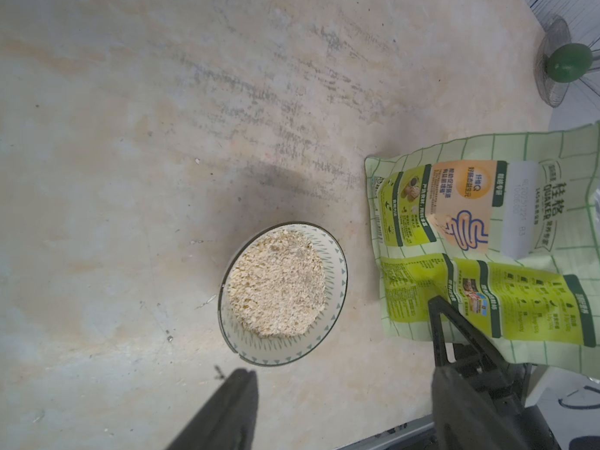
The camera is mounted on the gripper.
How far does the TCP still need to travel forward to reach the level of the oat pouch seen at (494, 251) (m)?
0.126
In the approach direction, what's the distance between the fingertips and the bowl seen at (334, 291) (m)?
0.155
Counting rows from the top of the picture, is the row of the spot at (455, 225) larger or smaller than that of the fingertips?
smaller
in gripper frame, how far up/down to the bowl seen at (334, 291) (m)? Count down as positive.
0.103
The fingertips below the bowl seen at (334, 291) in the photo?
yes
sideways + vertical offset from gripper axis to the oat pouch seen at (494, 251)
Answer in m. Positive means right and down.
(0.123, 0.040)
